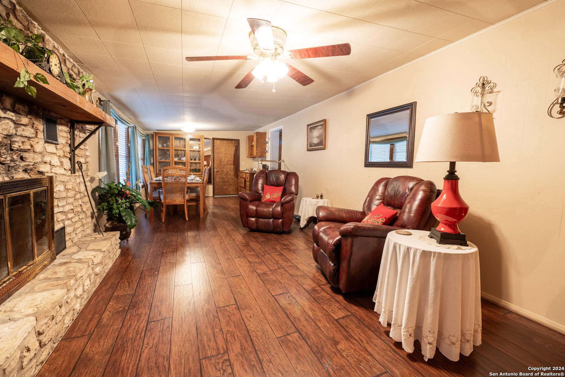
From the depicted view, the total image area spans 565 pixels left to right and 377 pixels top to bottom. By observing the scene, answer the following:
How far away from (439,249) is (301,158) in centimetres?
382

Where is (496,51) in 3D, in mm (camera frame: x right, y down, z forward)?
(1711, -1095, 1877)

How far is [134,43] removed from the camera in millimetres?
2182

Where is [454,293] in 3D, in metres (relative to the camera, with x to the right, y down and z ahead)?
(0.95, 0.58, 1.30)

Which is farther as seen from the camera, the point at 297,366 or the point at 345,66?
the point at 345,66

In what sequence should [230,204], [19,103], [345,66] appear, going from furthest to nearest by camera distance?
[230,204], [345,66], [19,103]

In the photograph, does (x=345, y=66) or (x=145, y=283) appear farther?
(x=345, y=66)

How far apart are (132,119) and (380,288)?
6707 millimetres

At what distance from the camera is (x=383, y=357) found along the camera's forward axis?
1.37 metres

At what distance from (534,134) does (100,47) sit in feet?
12.2

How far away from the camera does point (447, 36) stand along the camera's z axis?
204cm

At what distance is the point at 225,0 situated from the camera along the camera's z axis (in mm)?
1602

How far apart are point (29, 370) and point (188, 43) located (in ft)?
8.22

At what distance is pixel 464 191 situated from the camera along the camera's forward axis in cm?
213

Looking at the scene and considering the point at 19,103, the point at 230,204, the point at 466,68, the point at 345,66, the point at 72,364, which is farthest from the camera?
the point at 230,204

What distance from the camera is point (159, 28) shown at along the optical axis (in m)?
1.95

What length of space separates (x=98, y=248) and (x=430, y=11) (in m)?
3.44

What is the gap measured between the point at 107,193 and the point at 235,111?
2.92m

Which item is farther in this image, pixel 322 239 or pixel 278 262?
pixel 278 262

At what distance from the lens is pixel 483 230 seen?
6.53 ft

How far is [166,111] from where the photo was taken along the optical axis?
5.07 m

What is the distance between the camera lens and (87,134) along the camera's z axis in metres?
2.76

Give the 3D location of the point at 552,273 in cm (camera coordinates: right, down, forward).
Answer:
(186, 59, 162)
